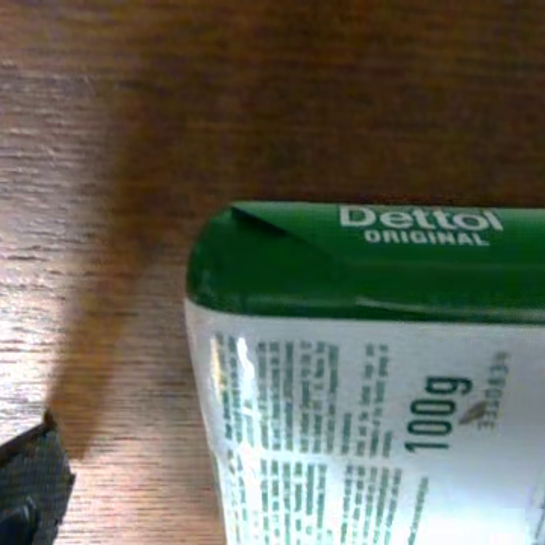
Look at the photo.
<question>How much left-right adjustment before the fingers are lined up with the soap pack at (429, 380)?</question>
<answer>For the soap pack at (429, 380): 1.3 cm right.</answer>
